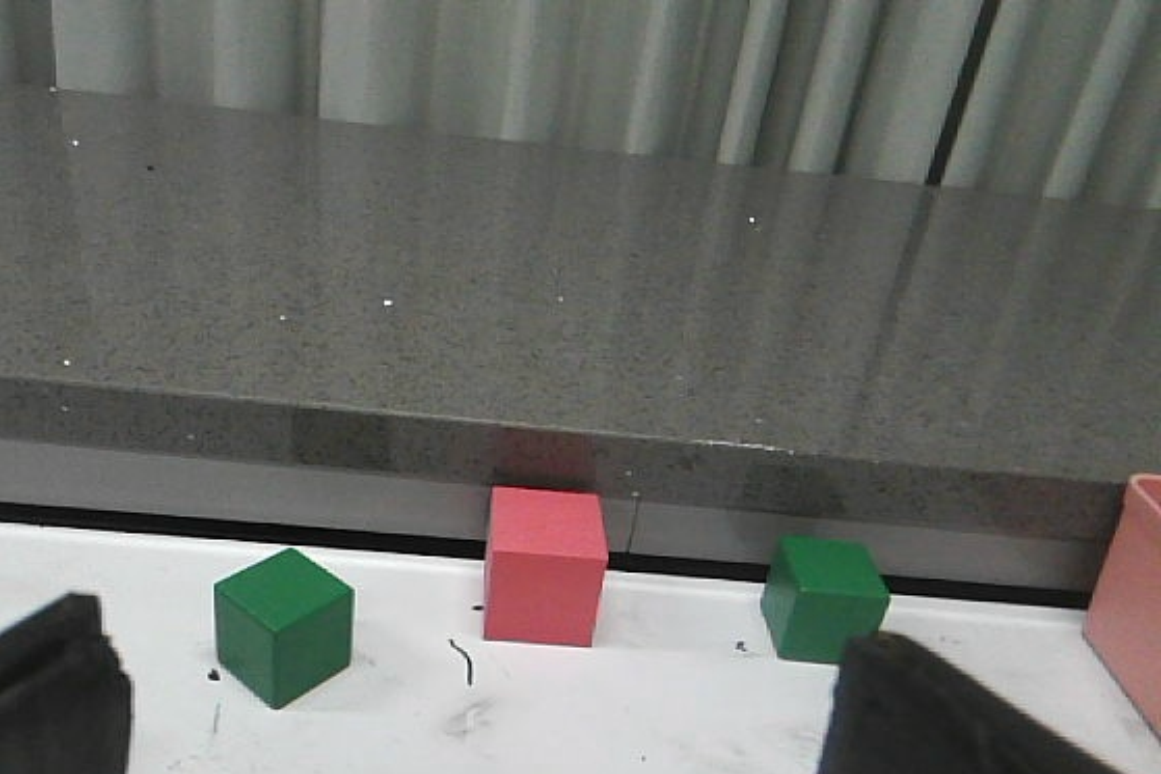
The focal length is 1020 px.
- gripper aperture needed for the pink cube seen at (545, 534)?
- 5.9 centimetres
